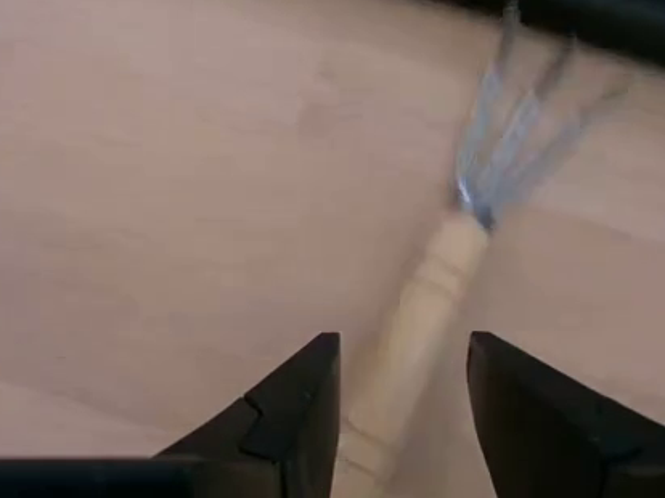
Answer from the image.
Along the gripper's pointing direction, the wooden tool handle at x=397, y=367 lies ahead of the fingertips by 2.6 centimeters.
